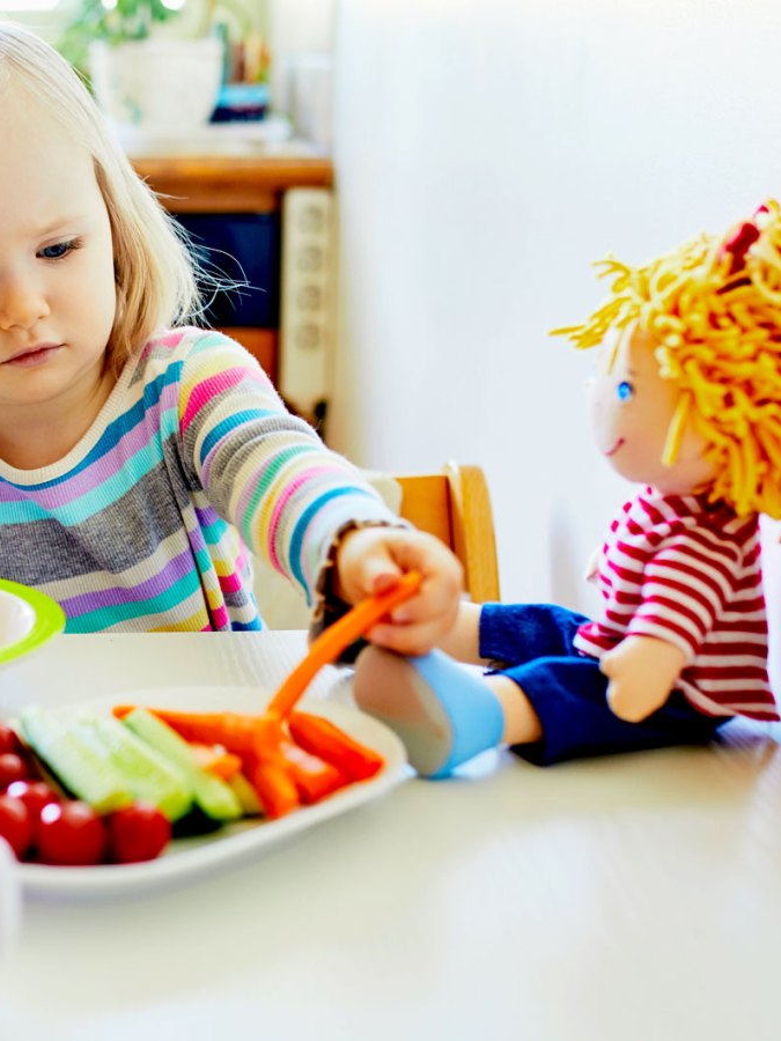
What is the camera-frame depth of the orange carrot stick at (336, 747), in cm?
68.4
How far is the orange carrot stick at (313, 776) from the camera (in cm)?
64.9
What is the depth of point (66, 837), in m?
0.58
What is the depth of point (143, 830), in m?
0.59
